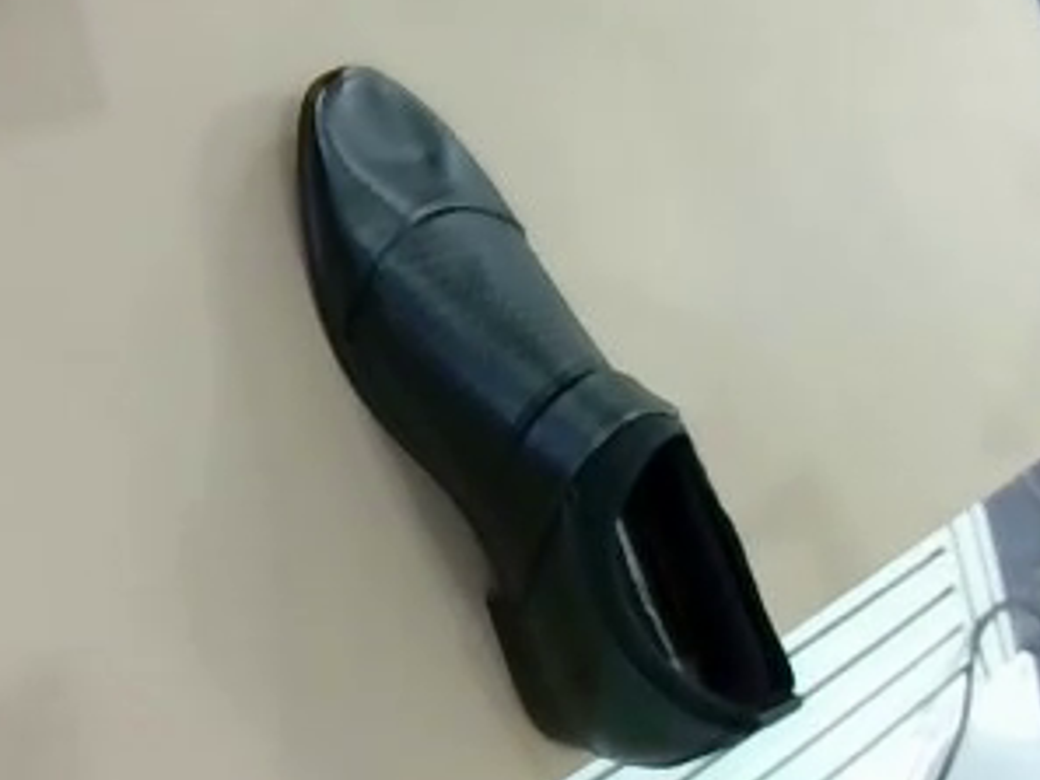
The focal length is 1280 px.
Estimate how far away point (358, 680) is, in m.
0.448
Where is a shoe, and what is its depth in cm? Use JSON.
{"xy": [628, 610], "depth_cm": 40.2}
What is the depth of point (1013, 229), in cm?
68.7
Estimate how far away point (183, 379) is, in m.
0.419
